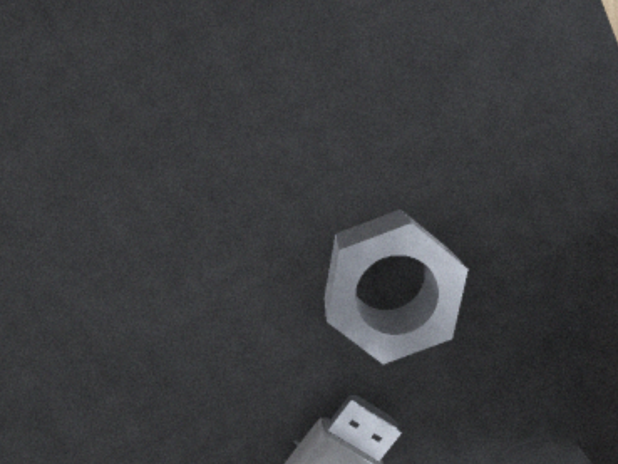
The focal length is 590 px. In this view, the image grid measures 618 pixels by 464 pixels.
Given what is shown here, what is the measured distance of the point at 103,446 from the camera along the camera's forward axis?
0.138 meters

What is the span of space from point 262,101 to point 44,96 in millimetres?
43

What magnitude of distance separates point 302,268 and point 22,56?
69 millimetres

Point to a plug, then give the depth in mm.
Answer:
(334,463), 130 mm

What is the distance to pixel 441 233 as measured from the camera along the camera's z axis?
0.128m

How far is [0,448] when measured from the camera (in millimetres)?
138

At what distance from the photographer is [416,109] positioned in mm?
121

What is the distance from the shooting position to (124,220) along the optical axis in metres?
0.126

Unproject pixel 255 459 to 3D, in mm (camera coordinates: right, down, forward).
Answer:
(-12, 53, 140)

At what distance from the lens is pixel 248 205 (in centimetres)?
12.6

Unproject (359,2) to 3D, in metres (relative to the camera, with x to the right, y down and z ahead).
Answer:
(0.010, -0.045, 0.116)

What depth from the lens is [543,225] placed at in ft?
0.418

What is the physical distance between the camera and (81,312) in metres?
0.131

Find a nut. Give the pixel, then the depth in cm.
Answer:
(404,320), 12.4 cm
